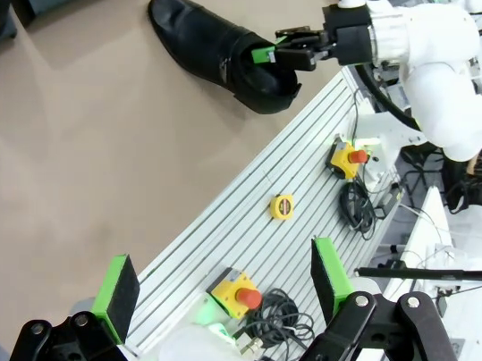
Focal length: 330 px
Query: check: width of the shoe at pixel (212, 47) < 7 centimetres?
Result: No
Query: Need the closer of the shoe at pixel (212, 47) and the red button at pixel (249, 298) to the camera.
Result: The shoe is in front.
